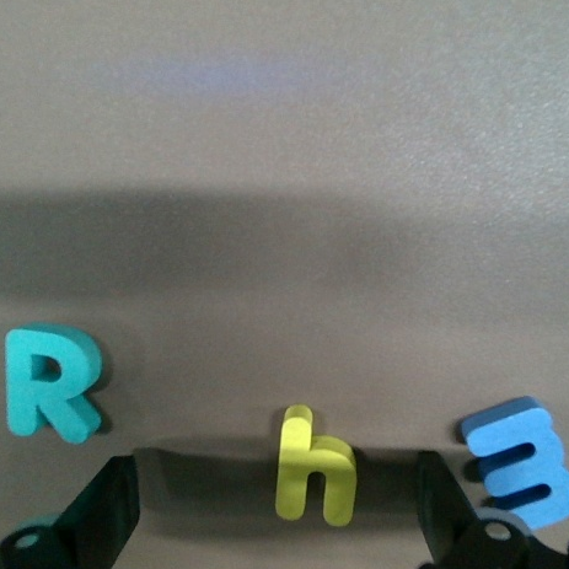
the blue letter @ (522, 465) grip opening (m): 0.024
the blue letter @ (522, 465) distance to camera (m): 0.133
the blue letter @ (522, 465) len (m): 0.038
